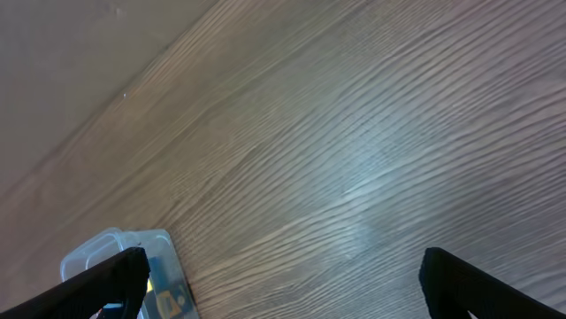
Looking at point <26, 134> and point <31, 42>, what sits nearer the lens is point <31, 42>.
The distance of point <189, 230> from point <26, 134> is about 15.5 in.
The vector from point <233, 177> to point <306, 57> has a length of 8.1 in.
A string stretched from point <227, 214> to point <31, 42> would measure 14.8 in.
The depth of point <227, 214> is 17.0 in.
